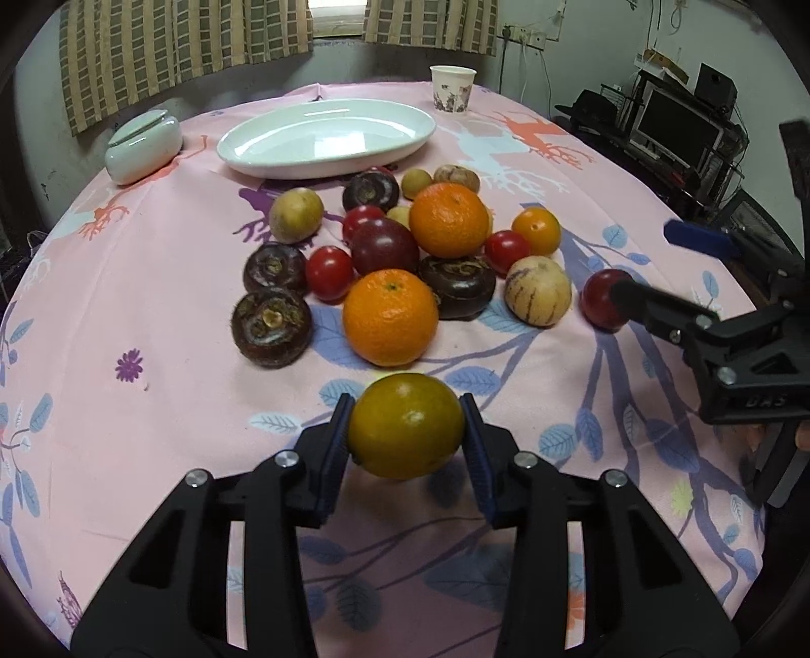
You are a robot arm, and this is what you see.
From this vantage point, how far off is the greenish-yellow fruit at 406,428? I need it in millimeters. The depth of the greenish-yellow fruit at 406,428 is 92 millimeters.
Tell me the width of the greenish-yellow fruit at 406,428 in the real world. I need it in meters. The real-world width of the greenish-yellow fruit at 406,428 is close to 0.038 meters.
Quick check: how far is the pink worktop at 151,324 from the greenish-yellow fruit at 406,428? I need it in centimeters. Between the pink worktop at 151,324 and the greenish-yellow fruit at 406,428, the distance is 18.5 centimeters.
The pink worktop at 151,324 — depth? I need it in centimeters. The distance from the camera to the pink worktop at 151,324 is 15.8 centimeters.
